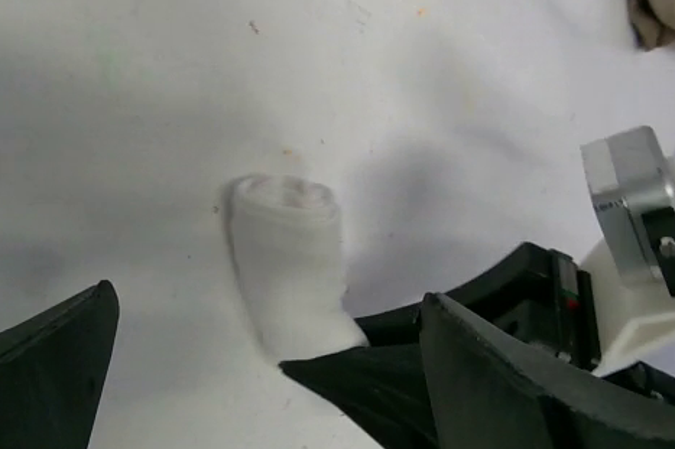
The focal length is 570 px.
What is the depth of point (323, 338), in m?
0.255
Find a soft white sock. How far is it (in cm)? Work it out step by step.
Position in the image: (286, 237)
Edges: (274, 176), (311, 357)
Apparent size = √((311 − 274)² + (357 − 176)²) = 185 px
Physical size ≈ 8.4 cm
Distance from the camera = focal length × physical size / apparent size = 570 × 8.4 / 185 = 25.9 cm
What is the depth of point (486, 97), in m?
0.351
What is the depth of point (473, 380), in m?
0.108
